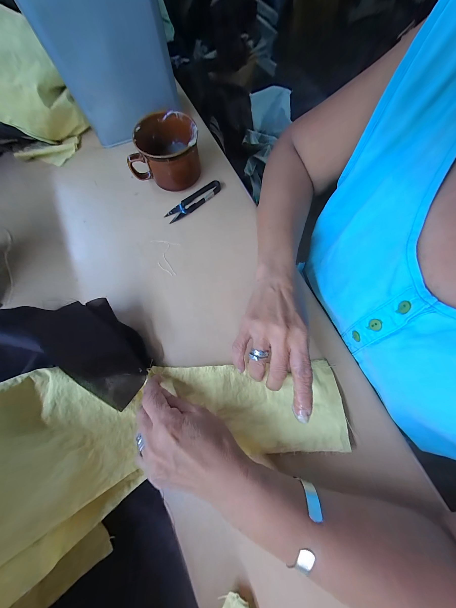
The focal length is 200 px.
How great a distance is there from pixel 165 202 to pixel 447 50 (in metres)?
0.301

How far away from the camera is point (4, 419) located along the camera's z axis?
0.551 ft

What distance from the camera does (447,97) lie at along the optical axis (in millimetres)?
142

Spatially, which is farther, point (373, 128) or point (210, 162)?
point (210, 162)

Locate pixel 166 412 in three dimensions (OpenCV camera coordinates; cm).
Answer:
(-5.4, 9.5, 17.4)

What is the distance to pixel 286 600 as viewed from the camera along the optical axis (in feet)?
0.600

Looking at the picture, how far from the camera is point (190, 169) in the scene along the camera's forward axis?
0.316m

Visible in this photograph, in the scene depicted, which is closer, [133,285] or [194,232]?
[133,285]

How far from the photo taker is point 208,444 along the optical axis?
16.4 centimetres

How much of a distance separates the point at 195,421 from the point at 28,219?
39.5 centimetres

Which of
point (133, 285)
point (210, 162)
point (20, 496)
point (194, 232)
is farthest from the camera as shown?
point (210, 162)

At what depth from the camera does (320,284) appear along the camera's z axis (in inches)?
10.21

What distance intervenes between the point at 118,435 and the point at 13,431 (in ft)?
0.271

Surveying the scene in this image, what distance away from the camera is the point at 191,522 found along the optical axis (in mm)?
196

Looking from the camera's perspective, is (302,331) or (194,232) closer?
(302,331)

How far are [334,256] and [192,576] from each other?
1.175 ft

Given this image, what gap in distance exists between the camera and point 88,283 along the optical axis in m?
0.272

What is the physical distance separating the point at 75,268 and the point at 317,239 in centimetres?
35.1

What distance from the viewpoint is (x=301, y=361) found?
18.0cm

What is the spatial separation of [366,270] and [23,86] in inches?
20.75

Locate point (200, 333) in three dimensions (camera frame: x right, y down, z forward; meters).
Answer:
(-0.036, 0.038, 0.253)

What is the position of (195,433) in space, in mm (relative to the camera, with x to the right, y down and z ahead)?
(-27, 109, 166)

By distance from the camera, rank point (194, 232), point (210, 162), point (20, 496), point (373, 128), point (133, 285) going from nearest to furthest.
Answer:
point (20, 496) < point (373, 128) < point (133, 285) < point (194, 232) < point (210, 162)
